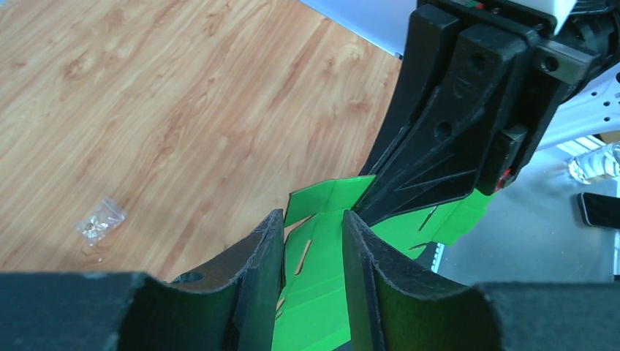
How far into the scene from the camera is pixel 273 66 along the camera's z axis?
590 millimetres

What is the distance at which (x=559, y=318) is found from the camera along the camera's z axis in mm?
31

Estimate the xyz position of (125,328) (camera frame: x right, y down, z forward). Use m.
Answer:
(-0.018, 0.014, 0.030)

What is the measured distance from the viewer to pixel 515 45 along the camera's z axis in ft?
0.382

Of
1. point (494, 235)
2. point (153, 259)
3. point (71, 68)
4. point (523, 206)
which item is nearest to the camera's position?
point (153, 259)

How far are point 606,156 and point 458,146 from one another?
2.271ft

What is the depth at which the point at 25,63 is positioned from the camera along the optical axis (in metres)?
0.480

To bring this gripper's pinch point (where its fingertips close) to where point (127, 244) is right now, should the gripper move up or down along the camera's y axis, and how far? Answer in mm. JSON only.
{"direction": "down", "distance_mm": 76}

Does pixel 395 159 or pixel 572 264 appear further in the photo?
pixel 572 264

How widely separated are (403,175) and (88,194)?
1.534 ft

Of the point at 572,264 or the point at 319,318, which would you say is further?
the point at 572,264

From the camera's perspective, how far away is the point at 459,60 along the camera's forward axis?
0.130 meters

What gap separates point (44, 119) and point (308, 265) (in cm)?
50.1

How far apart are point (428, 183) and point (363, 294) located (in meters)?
0.112

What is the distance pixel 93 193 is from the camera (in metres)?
0.450

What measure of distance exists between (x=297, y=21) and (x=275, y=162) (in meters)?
0.309

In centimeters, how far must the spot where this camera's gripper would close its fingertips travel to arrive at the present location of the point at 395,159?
5.3

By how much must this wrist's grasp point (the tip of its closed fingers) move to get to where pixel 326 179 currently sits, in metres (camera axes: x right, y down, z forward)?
(0.020, -0.016, 0.400)

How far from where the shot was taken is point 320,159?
0.558 meters

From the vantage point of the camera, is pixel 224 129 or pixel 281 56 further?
pixel 281 56

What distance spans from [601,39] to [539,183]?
2.030 feet

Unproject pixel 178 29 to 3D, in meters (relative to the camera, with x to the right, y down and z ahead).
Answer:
(-0.247, -0.267, 0.562)

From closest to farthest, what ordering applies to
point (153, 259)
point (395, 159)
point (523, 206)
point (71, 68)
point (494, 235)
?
point (395, 159)
point (153, 259)
point (71, 68)
point (494, 235)
point (523, 206)

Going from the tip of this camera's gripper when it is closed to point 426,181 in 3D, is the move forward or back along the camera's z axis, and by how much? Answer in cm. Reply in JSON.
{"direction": "forward", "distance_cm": 2.7}

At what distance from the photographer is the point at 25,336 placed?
29mm

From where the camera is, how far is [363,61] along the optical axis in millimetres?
648

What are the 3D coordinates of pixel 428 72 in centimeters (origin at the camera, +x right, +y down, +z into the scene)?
(5.2, -4.9, 14.5)
